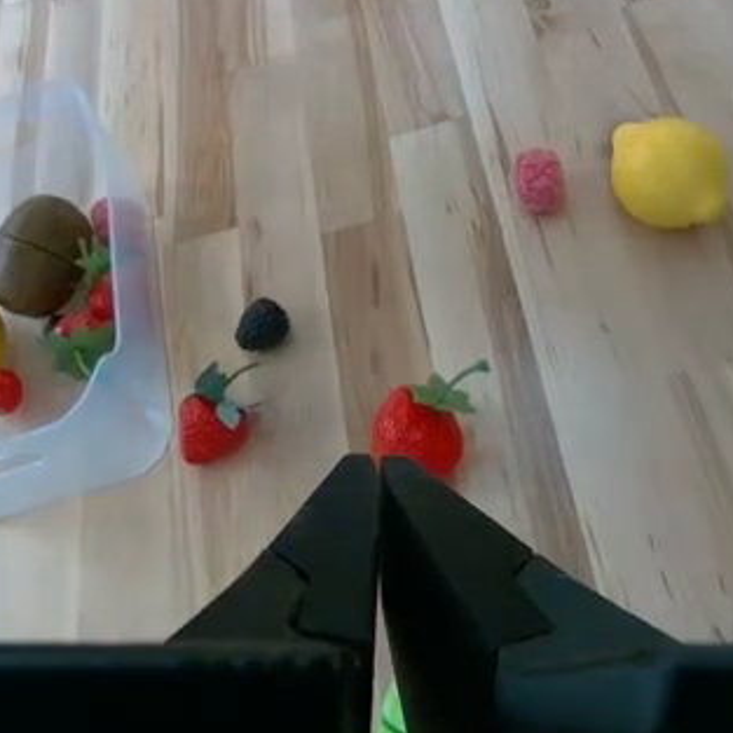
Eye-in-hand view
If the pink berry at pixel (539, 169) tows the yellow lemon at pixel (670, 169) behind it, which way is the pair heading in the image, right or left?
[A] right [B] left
B
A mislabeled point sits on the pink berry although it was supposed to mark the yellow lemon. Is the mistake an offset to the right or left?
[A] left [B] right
A
